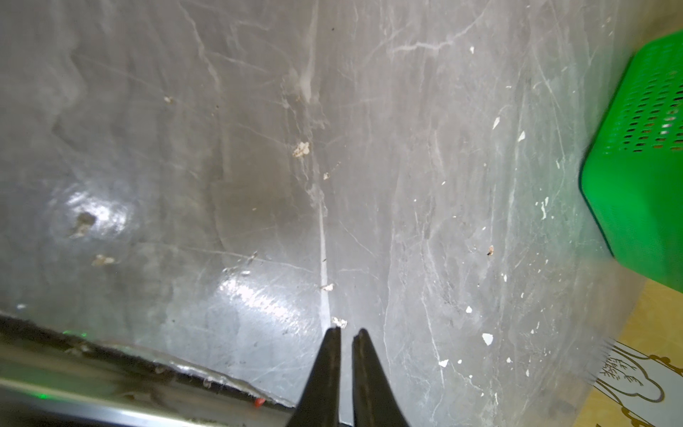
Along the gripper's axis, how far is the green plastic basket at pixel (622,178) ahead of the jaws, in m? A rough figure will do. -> 0.19
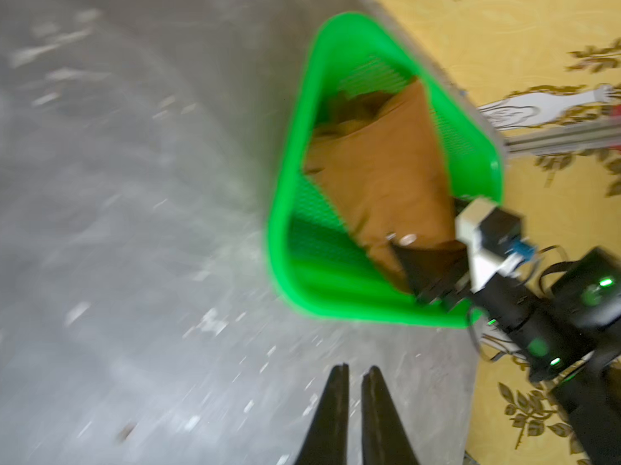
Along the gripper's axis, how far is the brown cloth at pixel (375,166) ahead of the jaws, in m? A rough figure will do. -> 0.21
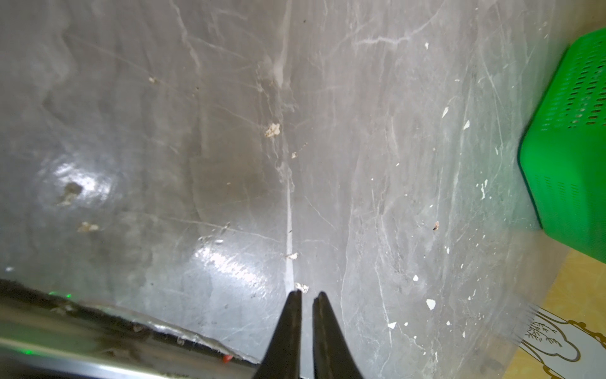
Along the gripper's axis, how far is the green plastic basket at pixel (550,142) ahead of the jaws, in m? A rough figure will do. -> 0.20
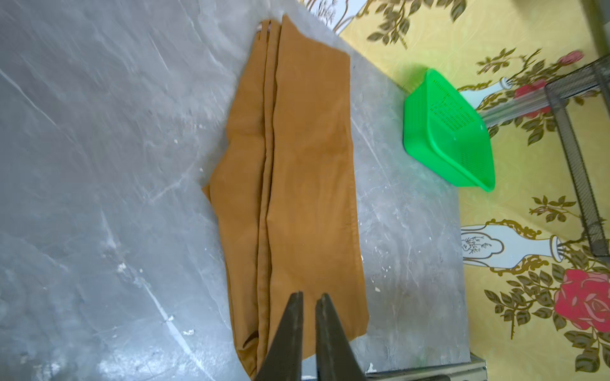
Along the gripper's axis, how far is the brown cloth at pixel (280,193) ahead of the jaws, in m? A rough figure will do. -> 0.24
